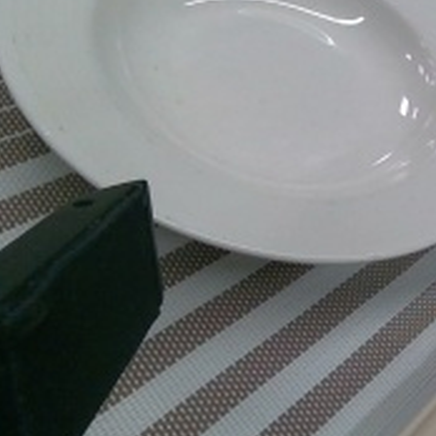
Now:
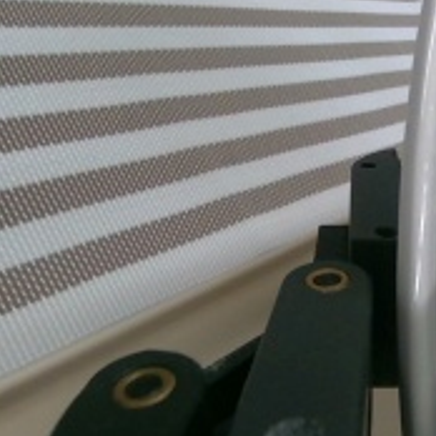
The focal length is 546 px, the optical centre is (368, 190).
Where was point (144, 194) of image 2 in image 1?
[300, 359]
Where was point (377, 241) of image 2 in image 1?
on the gripper
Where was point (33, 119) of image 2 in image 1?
[186, 318]
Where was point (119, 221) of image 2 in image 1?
[284, 399]
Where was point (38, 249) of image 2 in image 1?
out of view
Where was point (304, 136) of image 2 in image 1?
out of view
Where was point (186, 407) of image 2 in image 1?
on the gripper
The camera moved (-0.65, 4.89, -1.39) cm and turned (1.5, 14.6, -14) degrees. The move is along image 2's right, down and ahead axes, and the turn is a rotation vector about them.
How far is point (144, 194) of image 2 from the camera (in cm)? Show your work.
Same point in image 1: (300, 359)
Lens distortion: small
Corrected for the turn = (300, 359) rotated by (-1.5, -14.6, 14) degrees = (105, 347)
Disparity in y = 347 − 194 = 153 px
Pixels from centre = 347 − 190 = 157 px
Depth = (focal length × move down − pixels from centre × move ahead) / disparity = (546 × 4.89 − 157 × (-1.39)) / 153 = (2669.94 − (-218.23)) / 153 = 2888.17 / 153 = 18.9 cm
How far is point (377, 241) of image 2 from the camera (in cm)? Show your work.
Same point in image 1: it moves with the camera, so can't triangulate
Estimated depth ≈ 8.5 cm
